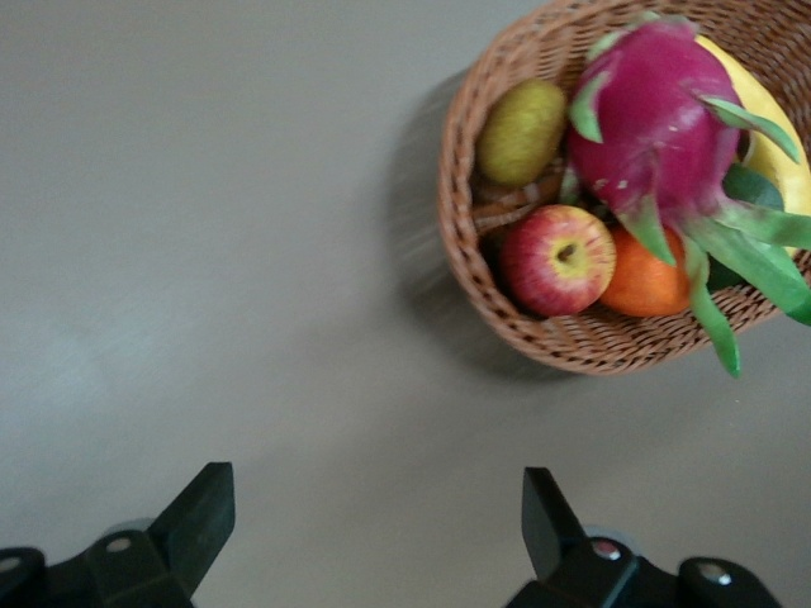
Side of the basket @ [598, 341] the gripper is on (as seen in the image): left
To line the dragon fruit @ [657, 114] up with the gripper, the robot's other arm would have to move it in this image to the left.
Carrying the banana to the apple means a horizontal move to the left in the frame.
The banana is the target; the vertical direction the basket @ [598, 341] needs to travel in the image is up.
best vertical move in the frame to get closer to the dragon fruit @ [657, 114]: up
